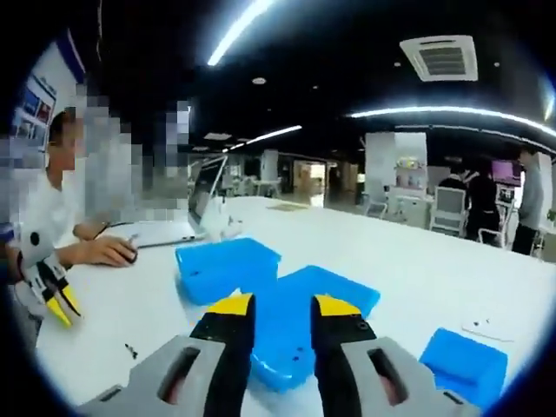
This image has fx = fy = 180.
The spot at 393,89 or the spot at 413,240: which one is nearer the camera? spot at 413,240
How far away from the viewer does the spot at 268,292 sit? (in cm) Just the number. 21.8
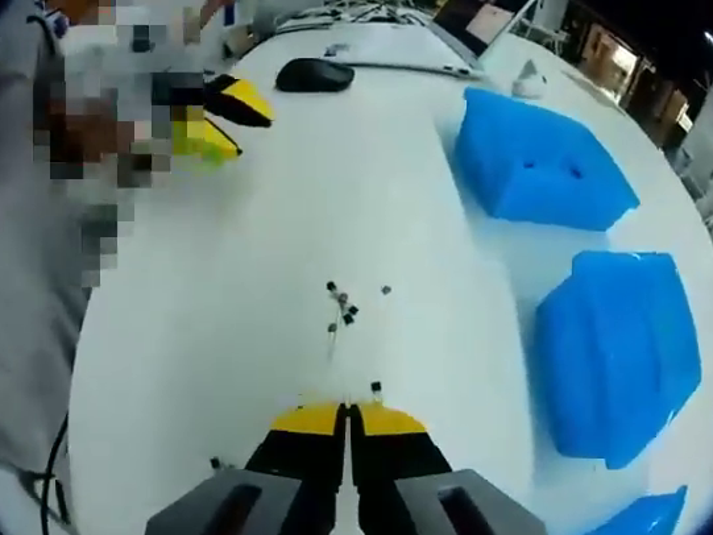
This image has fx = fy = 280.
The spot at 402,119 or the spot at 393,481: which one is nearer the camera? spot at 393,481
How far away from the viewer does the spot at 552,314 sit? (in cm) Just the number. 13.7
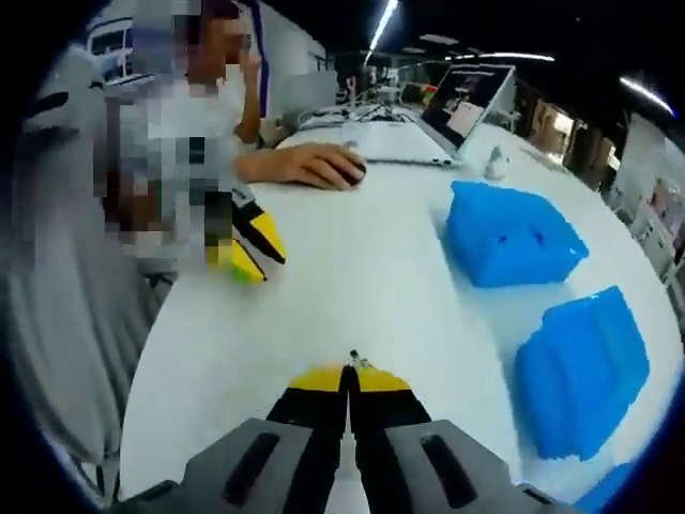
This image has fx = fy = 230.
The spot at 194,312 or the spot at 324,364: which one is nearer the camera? spot at 324,364
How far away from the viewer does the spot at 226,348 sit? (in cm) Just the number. 15.2
